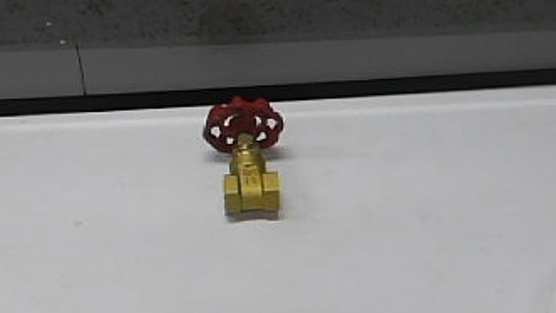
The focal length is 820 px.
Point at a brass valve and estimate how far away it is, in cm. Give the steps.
Location: (243, 128)
Endpoints: (243, 99), (243, 211)
Apparent span = 211 - 99 = 112 px
Real span ≈ 7.4 cm
Depth = focal length × real span / apparent span = 820 × 7.4 / 112 = 54.2 cm
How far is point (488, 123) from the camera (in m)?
0.579
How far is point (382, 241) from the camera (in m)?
0.495
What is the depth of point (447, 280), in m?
0.471
